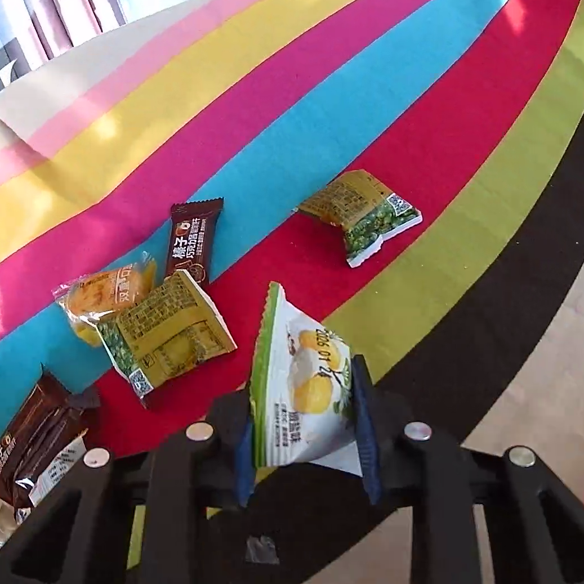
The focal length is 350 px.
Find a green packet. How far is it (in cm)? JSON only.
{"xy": [357, 204], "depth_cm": 17.4}
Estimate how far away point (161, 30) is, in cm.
17.7
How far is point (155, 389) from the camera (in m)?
0.151
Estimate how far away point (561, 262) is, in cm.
15.3
